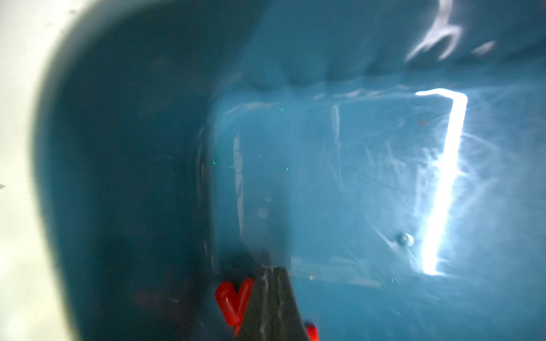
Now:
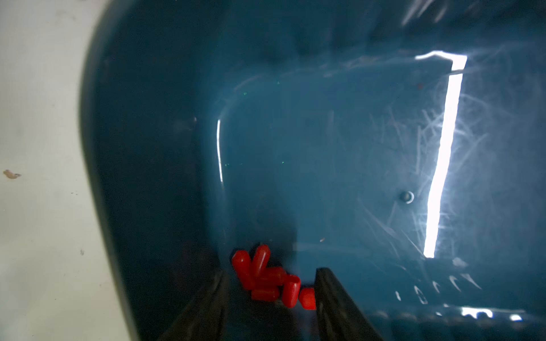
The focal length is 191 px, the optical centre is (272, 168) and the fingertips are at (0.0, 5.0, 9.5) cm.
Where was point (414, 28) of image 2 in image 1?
[417, 64]
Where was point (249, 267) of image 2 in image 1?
[233, 302]
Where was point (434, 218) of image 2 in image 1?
[432, 264]
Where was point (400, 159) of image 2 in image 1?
[398, 199]
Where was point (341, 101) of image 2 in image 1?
[336, 133]
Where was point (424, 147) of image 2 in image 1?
[424, 188]
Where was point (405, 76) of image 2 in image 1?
[406, 111]
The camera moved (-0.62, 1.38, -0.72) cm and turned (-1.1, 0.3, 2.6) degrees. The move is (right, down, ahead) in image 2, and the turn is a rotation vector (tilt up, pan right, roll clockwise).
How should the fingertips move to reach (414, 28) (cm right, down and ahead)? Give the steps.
Same point in image 1: (417, 64)
Lens distortion: small, but non-square pixels can throw off triangulation
Depth by eye ≈ 8.6 cm
Right of the camera ≈ 6.4 cm
Down from the camera ≈ -5.9 cm
From the fingertips = (right, down, depth) − fingertips = (6.4, -5.9, 8.6) − (0.0, 5.0, 9.5) = (6.4, -10.9, -0.9) cm
If I closed now, would that point be between the fingertips? no
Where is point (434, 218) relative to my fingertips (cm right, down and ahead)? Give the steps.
Same point in image 1: (432, 264)
Lens distortion: small
Without the rotation = (432, 264) rotated by (1.1, -0.3, -2.6) degrees = (433, 252)
Disparity in y = 252 − 218 = 34 px
Pixels from centre = 252 − 168 = 84 px
Depth = (focal length × move down − pixels from centre × move ahead) ÷ disparity = (191 × 1.38 − 84 × (-0.72)) ÷ 34 = (263.58 − (-60.48)) ÷ 34 = 324.06 ÷ 34 = 9.5 cm
Right of the camera ≈ 8.1 cm
Down from the camera ≈ 2.3 cm
From the fingertips = (right, down, depth) − fingertips = (8.1, 2.3, 9.5) − (0.0, 5.0, 9.5) = (8.1, -2.7, 0.0) cm
If I closed now, would that point be between the fingertips? no
